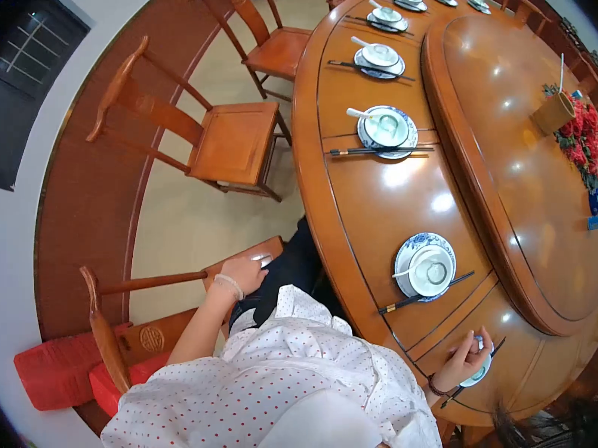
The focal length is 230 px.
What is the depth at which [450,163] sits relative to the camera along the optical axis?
495mm

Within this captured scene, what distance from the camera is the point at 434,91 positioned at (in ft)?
1.576

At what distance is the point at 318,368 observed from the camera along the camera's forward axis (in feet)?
0.551

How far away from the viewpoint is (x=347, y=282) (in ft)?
1.642

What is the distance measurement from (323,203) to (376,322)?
0.312m

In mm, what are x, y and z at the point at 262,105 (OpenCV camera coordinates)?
(-187, -600, 1037)

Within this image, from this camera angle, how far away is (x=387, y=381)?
19.4 centimetres

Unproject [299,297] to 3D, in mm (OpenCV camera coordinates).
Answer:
(0, 144, 431)

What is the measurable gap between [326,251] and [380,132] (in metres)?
0.327

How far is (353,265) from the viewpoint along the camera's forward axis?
1.645 feet

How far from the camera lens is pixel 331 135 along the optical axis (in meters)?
0.570

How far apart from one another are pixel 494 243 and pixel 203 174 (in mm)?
1161

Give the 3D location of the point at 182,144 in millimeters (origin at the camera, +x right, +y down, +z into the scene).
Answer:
(-844, -577, 1432)

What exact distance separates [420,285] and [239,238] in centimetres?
107.3

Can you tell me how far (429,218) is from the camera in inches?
34.72

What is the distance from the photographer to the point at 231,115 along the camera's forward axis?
1046 mm

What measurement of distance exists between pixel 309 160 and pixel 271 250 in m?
0.420
